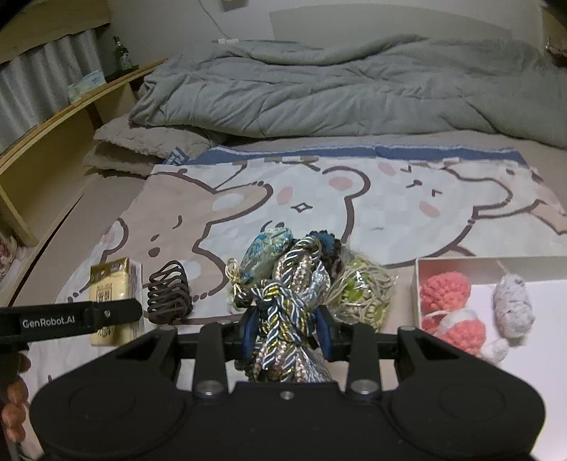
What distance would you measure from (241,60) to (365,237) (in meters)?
0.812

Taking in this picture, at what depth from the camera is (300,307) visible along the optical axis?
5.02 inches

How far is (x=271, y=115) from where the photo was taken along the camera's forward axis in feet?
2.195

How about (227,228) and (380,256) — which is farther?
(227,228)

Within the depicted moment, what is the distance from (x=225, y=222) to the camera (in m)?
0.469

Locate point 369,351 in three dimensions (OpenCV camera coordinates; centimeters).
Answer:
(2.4, 3.2, 7.3)

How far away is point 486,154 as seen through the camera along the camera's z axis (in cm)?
48.1

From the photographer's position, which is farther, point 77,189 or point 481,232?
point 77,189

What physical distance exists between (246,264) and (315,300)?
0.602 feet

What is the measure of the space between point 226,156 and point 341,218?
1.186 ft

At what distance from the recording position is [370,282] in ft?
0.913

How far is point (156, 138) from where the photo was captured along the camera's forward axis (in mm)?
656

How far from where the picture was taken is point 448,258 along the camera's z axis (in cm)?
27.1

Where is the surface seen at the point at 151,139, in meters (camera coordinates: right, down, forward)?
(-0.403, -0.314, 0.653)

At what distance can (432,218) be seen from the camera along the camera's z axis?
38.4 centimetres

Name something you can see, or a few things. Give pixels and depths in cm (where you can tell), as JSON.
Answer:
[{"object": "brown spiral hair clip", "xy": [168, 294], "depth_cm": 32.0}, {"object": "beige fuzzy pillow", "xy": [142, 142], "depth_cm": 65.0}, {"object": "white box", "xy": [418, 284]}, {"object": "pack", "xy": [113, 280], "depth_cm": 18.0}, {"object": "wooden shelf", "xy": [53, 149]}, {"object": "blue-green brocade pouch", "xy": [266, 255], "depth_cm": 30.2}]

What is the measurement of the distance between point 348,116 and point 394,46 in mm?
498

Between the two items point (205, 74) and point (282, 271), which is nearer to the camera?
point (282, 271)
